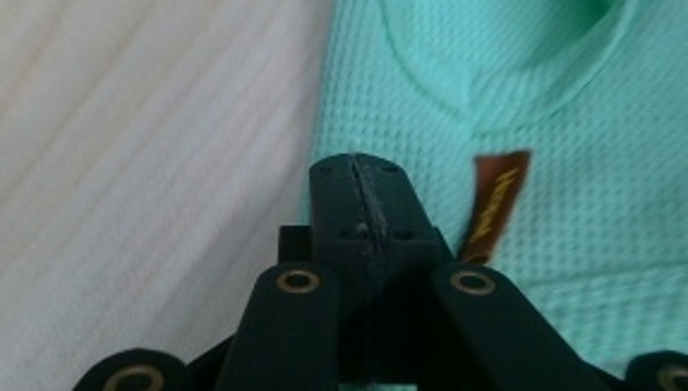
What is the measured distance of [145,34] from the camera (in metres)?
0.13

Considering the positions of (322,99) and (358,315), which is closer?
(358,315)

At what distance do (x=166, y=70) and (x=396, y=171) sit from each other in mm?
67

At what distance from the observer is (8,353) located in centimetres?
10.6

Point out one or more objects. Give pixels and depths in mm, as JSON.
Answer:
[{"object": "orange-brown tag", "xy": [497, 205], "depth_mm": 101}]

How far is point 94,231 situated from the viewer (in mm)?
114

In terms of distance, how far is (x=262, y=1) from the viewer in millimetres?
132

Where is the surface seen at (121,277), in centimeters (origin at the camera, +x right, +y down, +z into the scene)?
(-4.9, 1.8, 11.2)

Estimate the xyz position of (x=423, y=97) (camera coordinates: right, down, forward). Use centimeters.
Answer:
(1.6, -2.0, 10.6)

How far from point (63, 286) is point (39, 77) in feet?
0.17

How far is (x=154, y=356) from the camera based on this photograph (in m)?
0.06

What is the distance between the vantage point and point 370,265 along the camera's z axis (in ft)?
0.25

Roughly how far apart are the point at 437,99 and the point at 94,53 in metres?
0.09

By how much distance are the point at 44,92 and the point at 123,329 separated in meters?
0.06

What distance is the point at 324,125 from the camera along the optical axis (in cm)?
10.2

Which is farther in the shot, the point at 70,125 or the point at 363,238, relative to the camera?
the point at 70,125

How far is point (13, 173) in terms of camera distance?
0.378 feet
